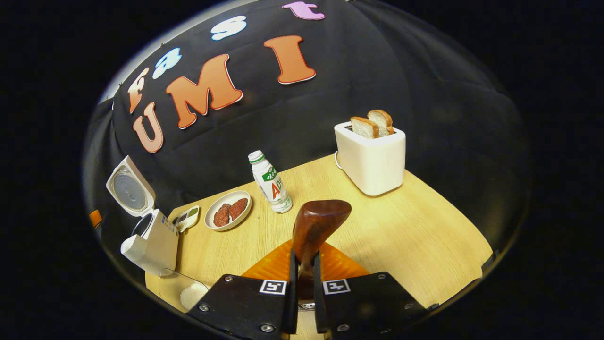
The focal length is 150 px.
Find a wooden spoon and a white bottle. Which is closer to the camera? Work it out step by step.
Wooden spoon: at (322, 216), depth ≈ 7.8 cm
White bottle: at (267, 177), depth ≈ 35.5 cm
Compare the depths: 7.8 < 35.5
Closer to the camera: wooden spoon
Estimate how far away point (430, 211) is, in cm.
23.8
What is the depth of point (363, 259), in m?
0.220
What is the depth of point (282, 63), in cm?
45.7
